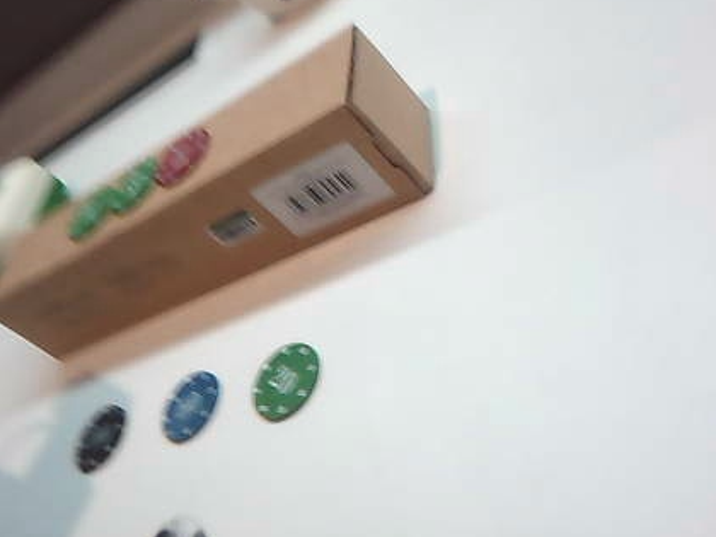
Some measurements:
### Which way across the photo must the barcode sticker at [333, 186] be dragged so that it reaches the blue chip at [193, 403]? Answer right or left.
left

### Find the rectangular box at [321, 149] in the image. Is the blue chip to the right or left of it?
left

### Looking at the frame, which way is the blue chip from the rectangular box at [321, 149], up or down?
down

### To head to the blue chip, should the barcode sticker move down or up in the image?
down

